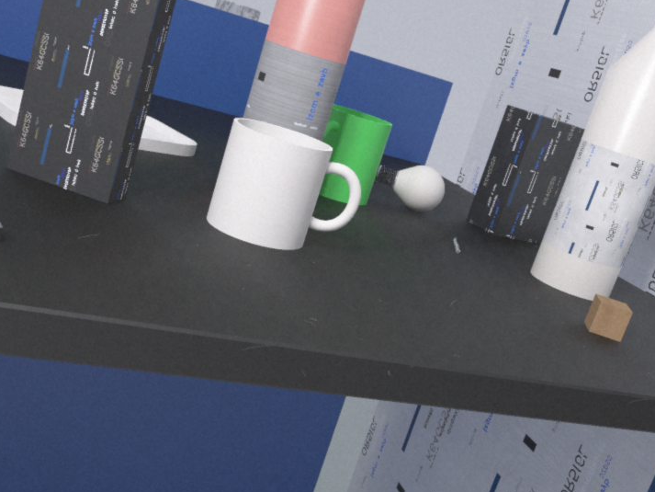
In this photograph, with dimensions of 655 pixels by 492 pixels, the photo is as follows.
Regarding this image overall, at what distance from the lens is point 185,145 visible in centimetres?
95.4

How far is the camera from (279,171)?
0.68m

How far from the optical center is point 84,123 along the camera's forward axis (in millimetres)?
661

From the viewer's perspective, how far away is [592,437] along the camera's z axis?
120.8cm

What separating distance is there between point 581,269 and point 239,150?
403 mm

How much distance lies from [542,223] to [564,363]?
1.656 ft

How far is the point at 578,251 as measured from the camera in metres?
0.88

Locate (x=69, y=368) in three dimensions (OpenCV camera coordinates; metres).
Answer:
(-0.462, 0.218, 1.491)

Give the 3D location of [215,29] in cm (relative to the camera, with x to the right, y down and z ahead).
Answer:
(-18.5, -35.7, 137.8)

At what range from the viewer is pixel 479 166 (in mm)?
1595

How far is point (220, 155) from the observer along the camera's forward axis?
3.385 feet

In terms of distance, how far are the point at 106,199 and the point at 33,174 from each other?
2.55 inches

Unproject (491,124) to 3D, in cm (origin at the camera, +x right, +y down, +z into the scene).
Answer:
(31.1, -23.0, 158.4)

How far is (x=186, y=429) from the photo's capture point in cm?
161.5

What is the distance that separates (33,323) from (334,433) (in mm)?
2001

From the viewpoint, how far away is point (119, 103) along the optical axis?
2.141ft

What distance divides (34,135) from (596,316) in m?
0.51

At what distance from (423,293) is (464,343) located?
0.10 m
